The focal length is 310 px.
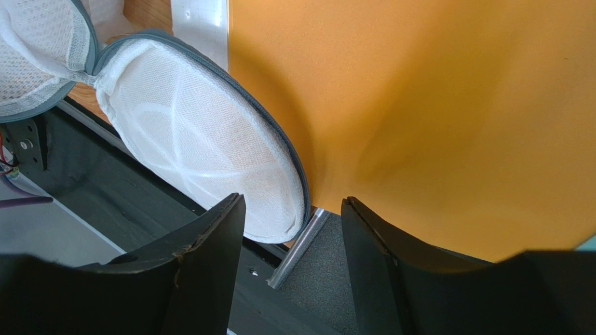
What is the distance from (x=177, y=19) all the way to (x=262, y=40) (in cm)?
5.0

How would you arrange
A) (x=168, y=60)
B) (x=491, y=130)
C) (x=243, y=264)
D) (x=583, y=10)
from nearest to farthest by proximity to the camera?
(x=583, y=10) → (x=491, y=130) → (x=168, y=60) → (x=243, y=264)

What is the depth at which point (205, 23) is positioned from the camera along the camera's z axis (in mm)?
151

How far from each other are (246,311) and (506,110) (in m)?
0.256

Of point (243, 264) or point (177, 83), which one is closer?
point (177, 83)

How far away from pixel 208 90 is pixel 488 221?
0.141 metres

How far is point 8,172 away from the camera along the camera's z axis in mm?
351

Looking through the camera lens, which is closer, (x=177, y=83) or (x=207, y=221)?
(x=207, y=221)

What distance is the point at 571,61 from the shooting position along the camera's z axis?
0.106 meters

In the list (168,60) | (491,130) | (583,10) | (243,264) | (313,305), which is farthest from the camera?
(243,264)

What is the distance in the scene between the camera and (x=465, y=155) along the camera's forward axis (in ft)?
0.433

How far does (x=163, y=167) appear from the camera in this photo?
7.82 inches

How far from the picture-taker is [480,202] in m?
0.138

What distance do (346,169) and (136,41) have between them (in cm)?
12.0

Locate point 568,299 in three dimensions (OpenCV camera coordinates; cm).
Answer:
(2.7, 1.3, 3.2)

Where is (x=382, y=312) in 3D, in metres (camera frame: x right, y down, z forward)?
(0.021, 0.036, 0.078)

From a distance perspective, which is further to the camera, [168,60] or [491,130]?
[168,60]

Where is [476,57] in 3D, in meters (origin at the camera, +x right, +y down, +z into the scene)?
(0.066, -0.041, 0.115)

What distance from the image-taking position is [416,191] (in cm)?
14.7

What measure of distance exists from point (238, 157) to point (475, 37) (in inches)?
4.49

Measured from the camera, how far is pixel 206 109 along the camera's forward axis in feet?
0.492

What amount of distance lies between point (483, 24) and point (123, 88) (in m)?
0.179

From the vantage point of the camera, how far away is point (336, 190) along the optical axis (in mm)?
163
